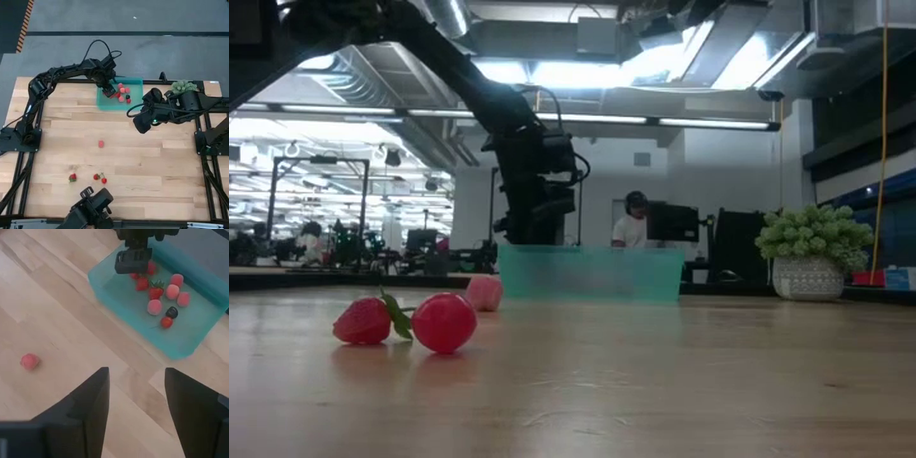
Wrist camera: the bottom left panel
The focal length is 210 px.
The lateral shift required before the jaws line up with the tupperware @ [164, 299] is 82 millimeters right.
